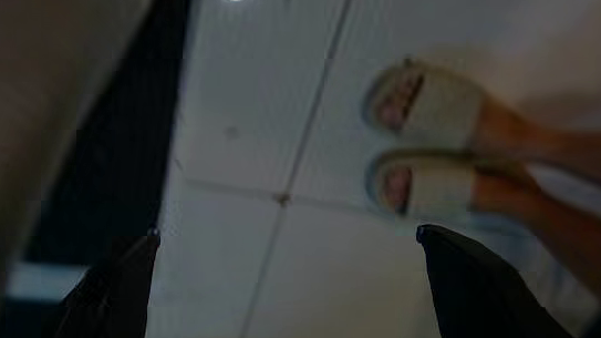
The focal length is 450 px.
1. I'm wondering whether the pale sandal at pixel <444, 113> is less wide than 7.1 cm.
Nope.
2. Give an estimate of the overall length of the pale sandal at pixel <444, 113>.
From one end to the other, the pale sandal at pixel <444, 113> is roughly 16.6 cm.
